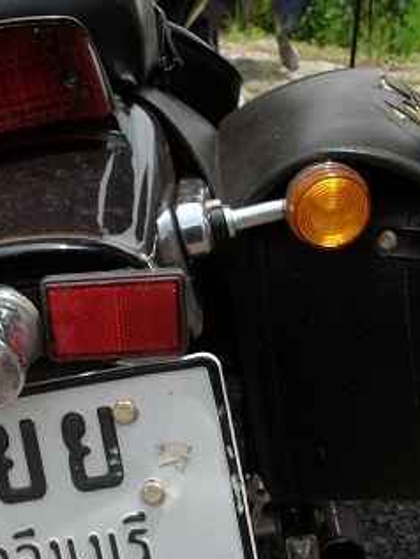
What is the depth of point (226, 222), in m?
0.57
